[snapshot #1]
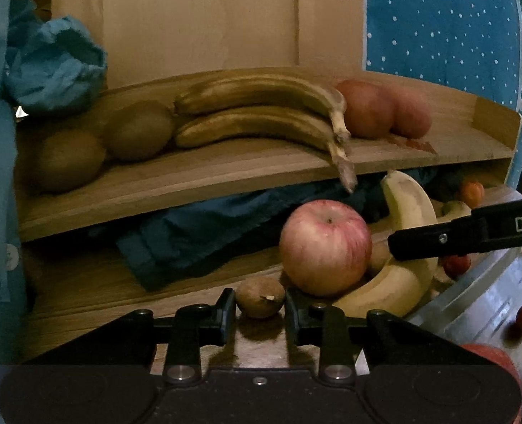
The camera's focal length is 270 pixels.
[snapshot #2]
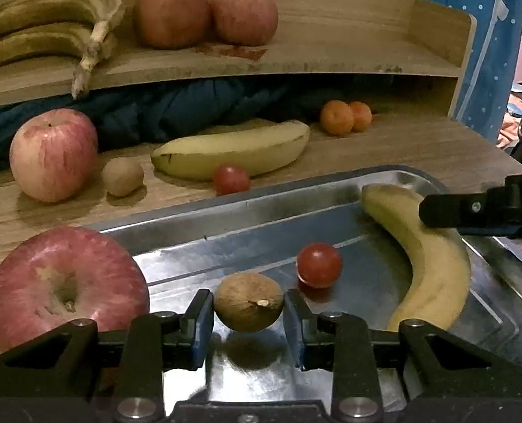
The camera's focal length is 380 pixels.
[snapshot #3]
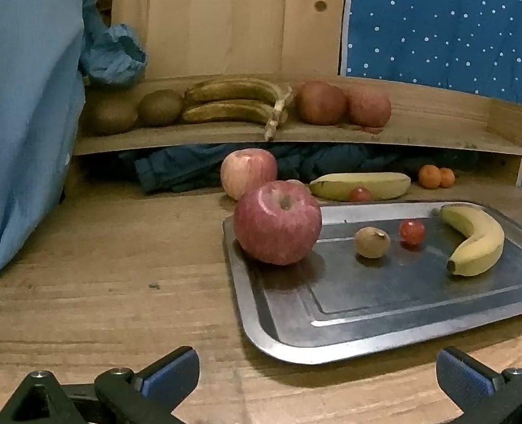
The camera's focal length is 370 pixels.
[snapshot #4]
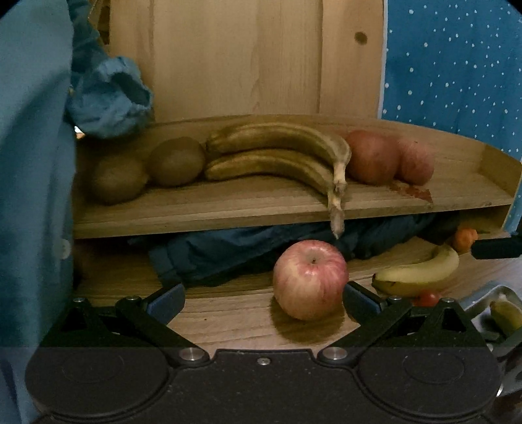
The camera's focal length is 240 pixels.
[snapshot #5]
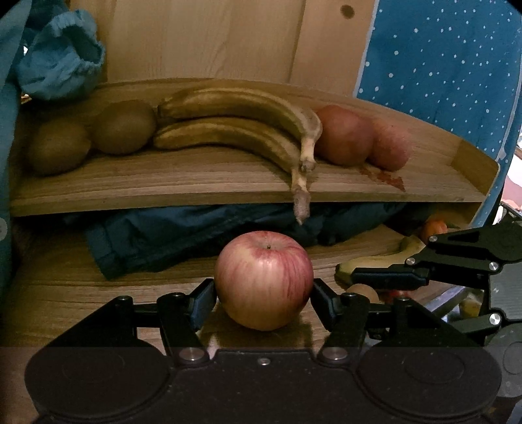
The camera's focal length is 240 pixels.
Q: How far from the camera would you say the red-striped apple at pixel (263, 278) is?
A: About 12.3 cm
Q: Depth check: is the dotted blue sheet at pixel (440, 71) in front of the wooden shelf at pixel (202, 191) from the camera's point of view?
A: No
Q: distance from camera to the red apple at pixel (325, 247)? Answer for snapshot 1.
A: About 14.8 cm
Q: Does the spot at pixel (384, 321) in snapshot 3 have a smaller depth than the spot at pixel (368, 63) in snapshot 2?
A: Yes
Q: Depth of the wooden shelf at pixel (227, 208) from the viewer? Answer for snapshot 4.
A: About 21.4 cm
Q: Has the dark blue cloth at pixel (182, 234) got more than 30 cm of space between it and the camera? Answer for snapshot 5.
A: No
